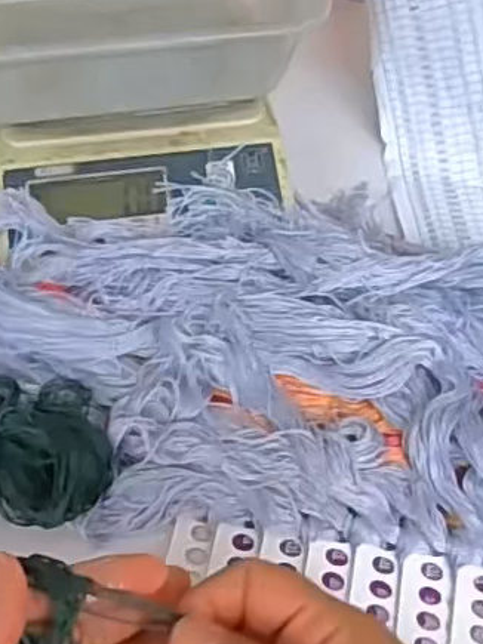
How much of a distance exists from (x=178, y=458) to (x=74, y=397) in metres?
0.074

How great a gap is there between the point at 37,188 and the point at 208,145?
12.2 centimetres

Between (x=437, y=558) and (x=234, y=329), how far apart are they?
169mm

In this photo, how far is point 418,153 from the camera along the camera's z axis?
66.4 cm

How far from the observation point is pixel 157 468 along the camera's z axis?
1.478ft

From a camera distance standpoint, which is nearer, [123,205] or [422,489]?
[422,489]

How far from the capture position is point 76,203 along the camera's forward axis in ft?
1.862

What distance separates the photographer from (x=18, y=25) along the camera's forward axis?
2.126 ft

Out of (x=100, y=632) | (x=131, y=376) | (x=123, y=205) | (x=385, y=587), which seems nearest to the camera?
(x=100, y=632)

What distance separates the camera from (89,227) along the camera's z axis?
0.551m

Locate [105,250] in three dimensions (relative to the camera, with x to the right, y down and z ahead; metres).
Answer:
(-0.086, -0.045, 0.527)

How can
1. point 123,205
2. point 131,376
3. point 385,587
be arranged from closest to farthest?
point 385,587
point 131,376
point 123,205

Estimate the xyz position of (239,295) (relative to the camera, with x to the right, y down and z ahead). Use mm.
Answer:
(-2, -16, 504)

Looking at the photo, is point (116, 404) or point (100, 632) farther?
point (116, 404)

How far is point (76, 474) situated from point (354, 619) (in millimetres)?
199

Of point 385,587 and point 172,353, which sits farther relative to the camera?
point 172,353

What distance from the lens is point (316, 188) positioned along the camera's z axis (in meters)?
0.650

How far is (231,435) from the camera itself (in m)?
0.467

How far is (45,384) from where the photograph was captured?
1.576 feet

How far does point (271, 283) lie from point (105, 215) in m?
0.136

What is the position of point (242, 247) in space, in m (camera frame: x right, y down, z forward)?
(0.000, -0.046, 0.524)

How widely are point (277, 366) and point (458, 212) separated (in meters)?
0.230

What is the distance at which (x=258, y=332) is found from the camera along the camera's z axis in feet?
1.622
